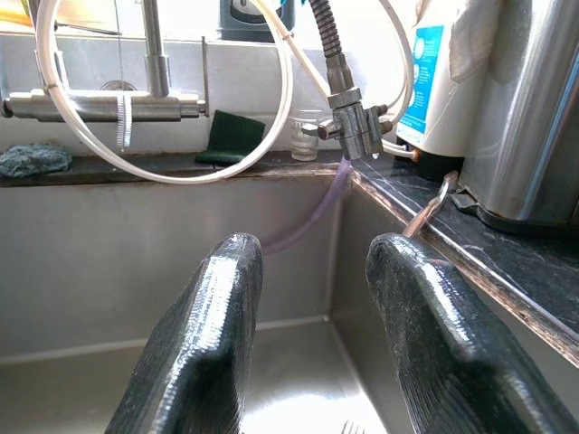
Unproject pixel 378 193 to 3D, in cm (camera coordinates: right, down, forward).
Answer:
(8.7, -2.3, 36.2)

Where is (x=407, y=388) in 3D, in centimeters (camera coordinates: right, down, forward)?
(2.5, 3.7, 7.7)

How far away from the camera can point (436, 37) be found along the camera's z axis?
0.349 meters

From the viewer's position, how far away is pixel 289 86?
1.383 feet

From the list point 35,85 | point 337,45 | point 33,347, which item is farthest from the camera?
point 33,347

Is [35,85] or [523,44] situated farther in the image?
[35,85]

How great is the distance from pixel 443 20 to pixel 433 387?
0.359 metres

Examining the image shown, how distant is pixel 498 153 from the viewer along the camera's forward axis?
0.936ft

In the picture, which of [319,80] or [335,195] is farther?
[335,195]

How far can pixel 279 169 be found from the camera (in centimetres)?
41.8

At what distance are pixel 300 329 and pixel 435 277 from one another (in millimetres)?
451

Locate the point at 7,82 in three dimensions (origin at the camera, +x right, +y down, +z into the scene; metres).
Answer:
(-0.282, -0.132, 0.355)

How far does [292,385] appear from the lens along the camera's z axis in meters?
0.419

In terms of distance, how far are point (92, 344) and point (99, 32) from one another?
364 millimetres

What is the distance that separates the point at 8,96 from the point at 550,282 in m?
0.469

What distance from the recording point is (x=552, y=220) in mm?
274

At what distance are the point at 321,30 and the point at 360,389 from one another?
1.231 ft

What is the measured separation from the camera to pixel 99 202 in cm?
37.9

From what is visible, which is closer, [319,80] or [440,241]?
[440,241]

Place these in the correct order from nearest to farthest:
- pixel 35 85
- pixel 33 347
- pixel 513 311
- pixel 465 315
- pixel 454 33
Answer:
pixel 465 315
pixel 513 311
pixel 454 33
pixel 35 85
pixel 33 347

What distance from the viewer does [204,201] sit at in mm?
406

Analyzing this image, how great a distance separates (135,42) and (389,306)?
40.3cm

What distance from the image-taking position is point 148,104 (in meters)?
0.359
